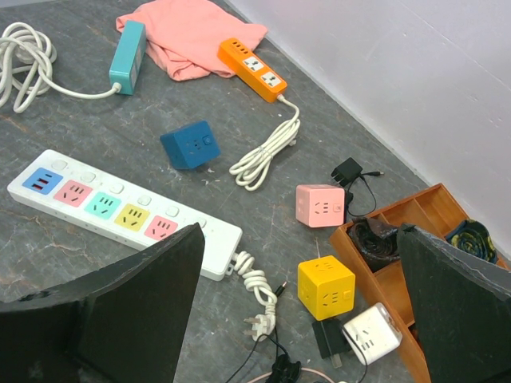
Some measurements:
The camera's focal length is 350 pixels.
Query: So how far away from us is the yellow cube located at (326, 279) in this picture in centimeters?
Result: 44.7
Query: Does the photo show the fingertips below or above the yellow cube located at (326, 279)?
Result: above
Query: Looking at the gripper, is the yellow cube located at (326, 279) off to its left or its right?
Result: right
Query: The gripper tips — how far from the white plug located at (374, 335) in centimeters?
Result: 35.1
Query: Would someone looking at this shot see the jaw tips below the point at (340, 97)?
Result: yes
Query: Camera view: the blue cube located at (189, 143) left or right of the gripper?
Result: left
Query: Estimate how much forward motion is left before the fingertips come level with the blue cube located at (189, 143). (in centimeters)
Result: 30.0
